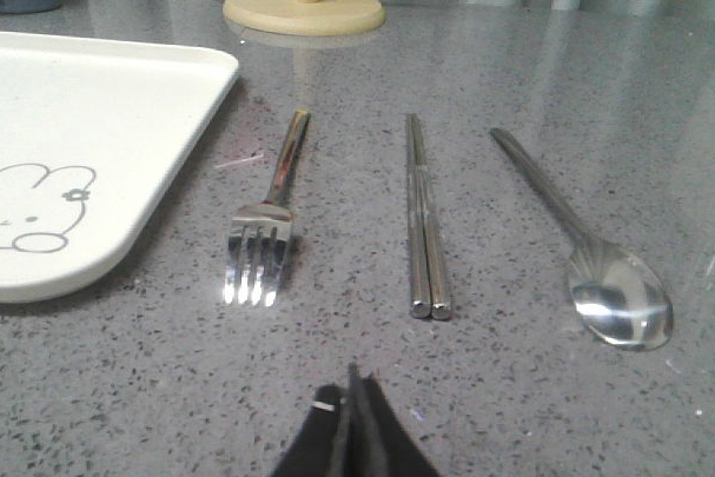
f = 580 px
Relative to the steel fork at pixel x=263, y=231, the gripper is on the right.
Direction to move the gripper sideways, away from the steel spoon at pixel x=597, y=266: left.
